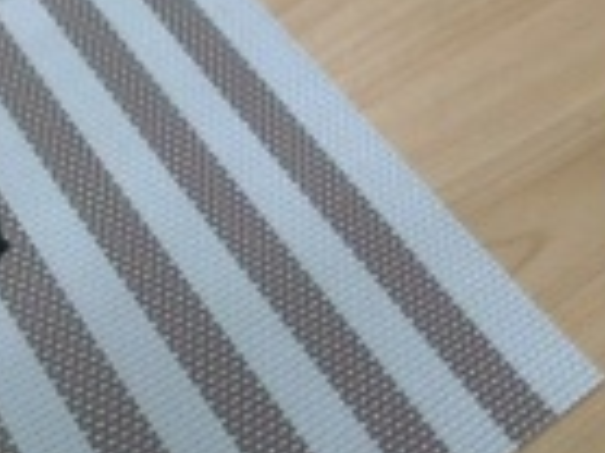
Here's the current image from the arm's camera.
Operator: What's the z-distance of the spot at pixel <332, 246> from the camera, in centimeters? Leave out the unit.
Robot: 20.8
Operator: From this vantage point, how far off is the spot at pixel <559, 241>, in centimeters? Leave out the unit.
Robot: 21.9
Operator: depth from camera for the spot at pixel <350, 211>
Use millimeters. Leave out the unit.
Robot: 214
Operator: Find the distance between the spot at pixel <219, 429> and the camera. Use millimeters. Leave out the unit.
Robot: 184
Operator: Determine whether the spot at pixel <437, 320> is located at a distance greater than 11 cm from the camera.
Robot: Yes.
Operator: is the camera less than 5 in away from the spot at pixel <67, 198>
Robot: No.
